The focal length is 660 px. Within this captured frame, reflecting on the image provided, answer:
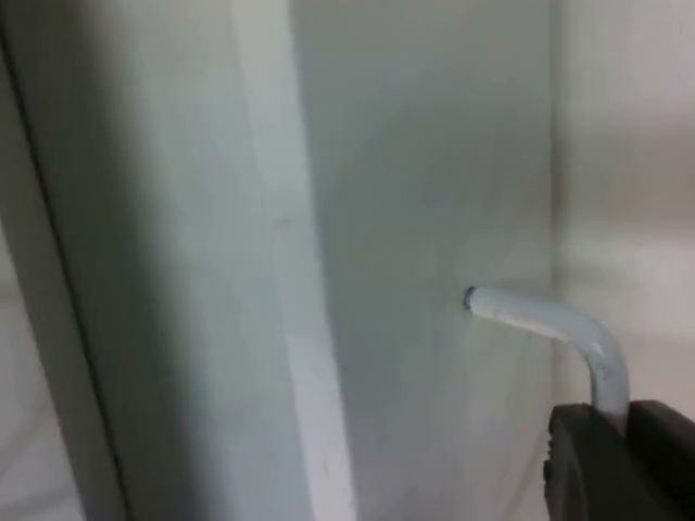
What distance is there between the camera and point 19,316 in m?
0.196

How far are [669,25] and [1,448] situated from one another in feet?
0.669

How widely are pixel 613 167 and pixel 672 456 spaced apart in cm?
7.5

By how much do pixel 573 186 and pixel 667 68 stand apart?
0.109ft

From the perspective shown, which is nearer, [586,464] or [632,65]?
[586,464]

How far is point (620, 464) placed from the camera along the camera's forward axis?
0.312 feet

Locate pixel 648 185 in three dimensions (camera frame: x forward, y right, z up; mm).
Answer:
(153, 68, 20)

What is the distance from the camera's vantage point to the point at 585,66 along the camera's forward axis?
0.505 feet

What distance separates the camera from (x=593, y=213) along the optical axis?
6.41 inches

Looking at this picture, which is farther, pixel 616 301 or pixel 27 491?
pixel 27 491

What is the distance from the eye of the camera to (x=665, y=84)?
0.144 m

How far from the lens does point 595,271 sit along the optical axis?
16.7 centimetres

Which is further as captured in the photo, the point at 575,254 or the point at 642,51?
the point at 575,254

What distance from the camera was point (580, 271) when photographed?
0.558ft

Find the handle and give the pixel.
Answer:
(554, 326)

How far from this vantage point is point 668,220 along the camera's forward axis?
0.501 feet

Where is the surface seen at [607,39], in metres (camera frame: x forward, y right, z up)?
(0.149, 0.057, 0.052)

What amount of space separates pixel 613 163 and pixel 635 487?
8.9 cm
